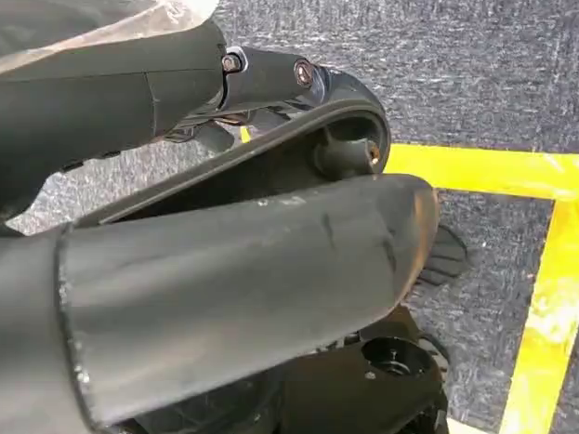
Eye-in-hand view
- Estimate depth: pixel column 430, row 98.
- 56.7 centimetres
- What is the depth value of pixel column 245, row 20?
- 67.1 centimetres
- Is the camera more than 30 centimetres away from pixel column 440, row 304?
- yes
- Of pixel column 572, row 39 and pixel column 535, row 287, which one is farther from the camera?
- pixel column 535, row 287
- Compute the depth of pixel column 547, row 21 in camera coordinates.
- 49.0 centimetres
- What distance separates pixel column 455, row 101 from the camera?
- 55.3 centimetres
